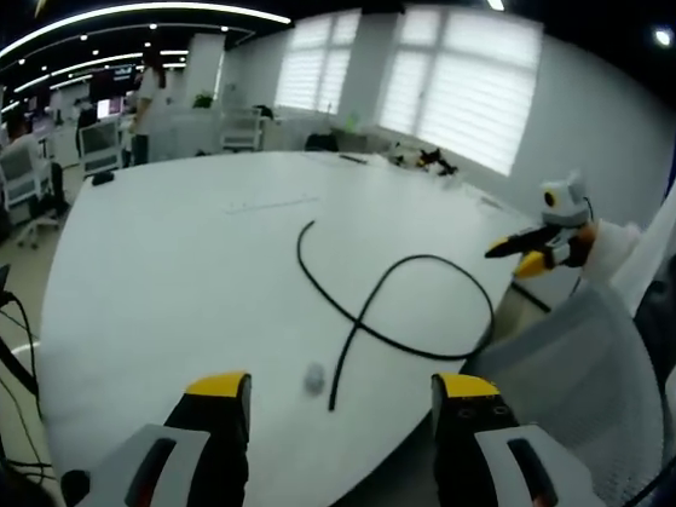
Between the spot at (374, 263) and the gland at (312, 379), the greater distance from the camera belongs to the spot at (374, 263).
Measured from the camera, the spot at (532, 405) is 17.6 cm away.
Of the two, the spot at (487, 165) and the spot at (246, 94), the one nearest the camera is the spot at (487, 165).
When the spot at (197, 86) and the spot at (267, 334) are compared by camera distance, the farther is the spot at (197, 86).
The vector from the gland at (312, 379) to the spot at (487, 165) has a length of 249.8 cm.
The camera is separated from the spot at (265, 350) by 29.5 cm.
